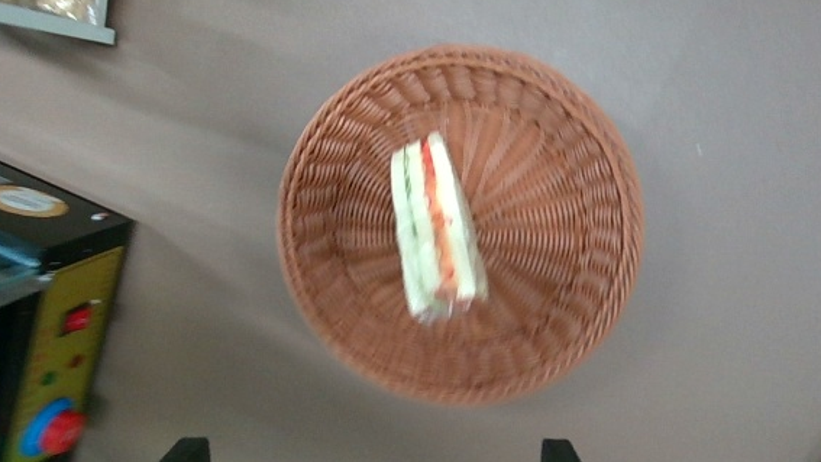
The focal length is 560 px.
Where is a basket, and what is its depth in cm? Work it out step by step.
Position in the image: (562, 288)
Edge pixels: (333, 96), (588, 351)
Size in the image = √((588 − 333)² + (351 − 96)²) = 361 px
Real size ≈ 28.8 cm
Distance from the camera = focal length × real size / size in the image = 560 × 28.8 / 361 = 44.7 cm
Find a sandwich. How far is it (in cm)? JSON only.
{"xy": [433, 229], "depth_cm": 41.3}
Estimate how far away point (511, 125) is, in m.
0.462
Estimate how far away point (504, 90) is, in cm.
43.7
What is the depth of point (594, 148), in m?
0.429
